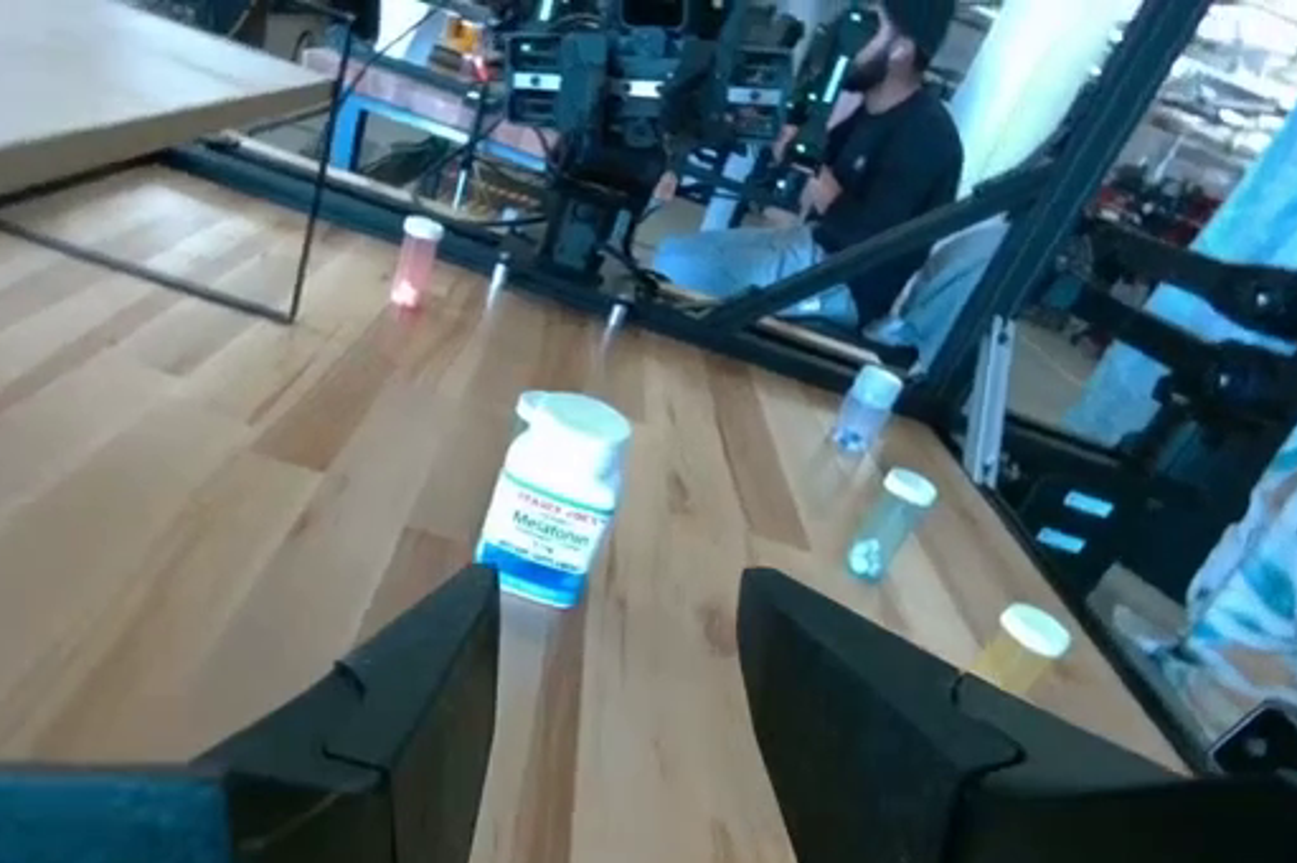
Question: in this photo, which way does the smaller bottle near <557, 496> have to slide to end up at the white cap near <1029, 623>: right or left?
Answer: right

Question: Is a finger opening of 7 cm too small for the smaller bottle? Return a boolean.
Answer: False

